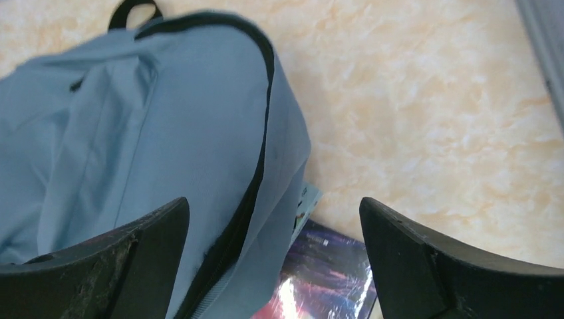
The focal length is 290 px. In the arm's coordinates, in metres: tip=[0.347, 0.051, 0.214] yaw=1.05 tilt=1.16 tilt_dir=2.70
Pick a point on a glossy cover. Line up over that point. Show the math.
Glossy cover: pixel (326, 279)
Where the gripper would land: (302, 223)
Gap right in the image ≈ 0.021 m
Gap up in the image ≈ -0.056 m
Image right, in the arm's axes = (cos(yaw), sin(yaw)) = (cos(1.05), sin(1.05)) = (0.498, 0.867)
Image up, in the arm's axes = (-sin(yaw), cos(yaw)) = (-0.867, 0.498)
Move = gap right × image right + gap up × image up = 0.021 × (0.498, 0.867) + (-0.056) × (-0.867, 0.498) = (0.059, -0.010) m
Target = tip + move = (0.347, 0.051) + (0.059, -0.010) = (0.406, 0.041) m
Length of the move = √(0.059² + (-0.010)²) = 0.060 m
Lined up already (within 0.02 m)? 0.060 ≥ 0.02, so no
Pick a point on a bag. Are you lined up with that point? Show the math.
Bag: pixel (153, 133)
Where the gripper would land: (302, 223)
Gap right in the image ≈ -0.124 m
Gap up in the image ≈ 0.074 m
Image right, in the arm's axes = (cos(yaw), sin(yaw)) = (cos(1.05), sin(1.05)) = (0.498, 0.867)
Image up, in the arm's axes = (-sin(yaw), cos(yaw)) = (-0.867, 0.498)
Move = gap right × image right + gap up × image up = -0.124 × (0.498, 0.867) + 0.074 × (-0.867, 0.498) = (-0.126, -0.071) m
Target = tip + move = (0.347, 0.051) + (-0.126, -0.071) = (0.221, -0.020) m
Length of the move = √((-0.126)² + (-0.071)²) = 0.145 m
Lined up (within 0.02 m)? 0.145 ≥ 0.02, so no
